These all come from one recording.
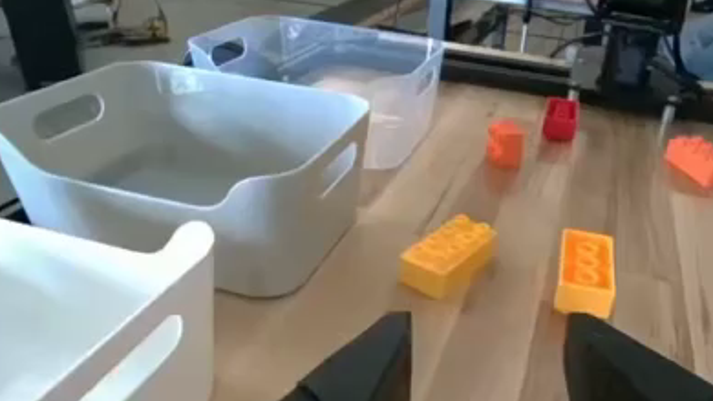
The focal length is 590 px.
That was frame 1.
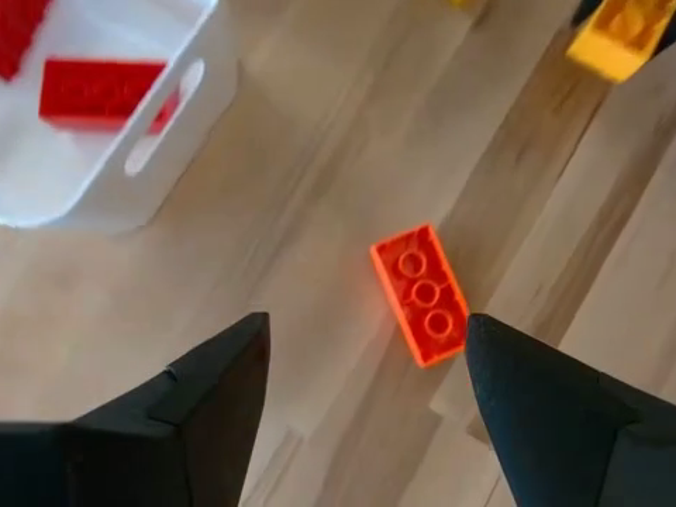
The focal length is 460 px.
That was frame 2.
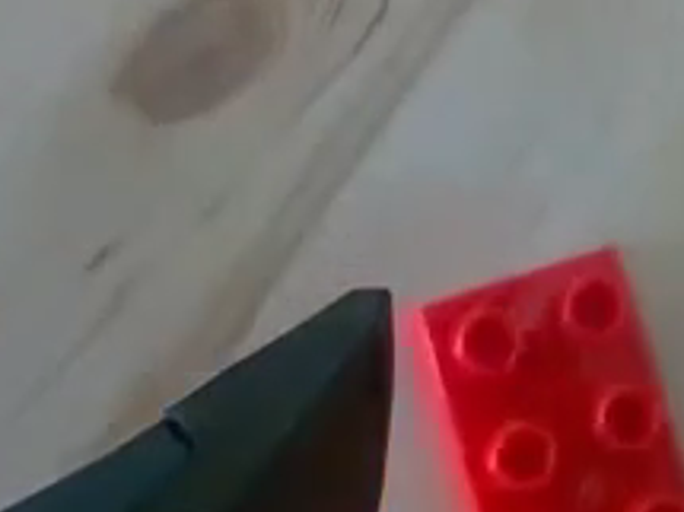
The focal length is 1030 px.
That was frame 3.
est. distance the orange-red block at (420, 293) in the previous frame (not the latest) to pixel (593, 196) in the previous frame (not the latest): 0.116 meters
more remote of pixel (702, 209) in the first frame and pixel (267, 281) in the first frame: Pixel (702, 209) in the first frame
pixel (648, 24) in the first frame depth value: 0.598 meters
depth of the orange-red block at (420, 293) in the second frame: 0.226 meters
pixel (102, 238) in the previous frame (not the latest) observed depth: 0.245 meters
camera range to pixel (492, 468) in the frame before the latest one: 0.234 meters
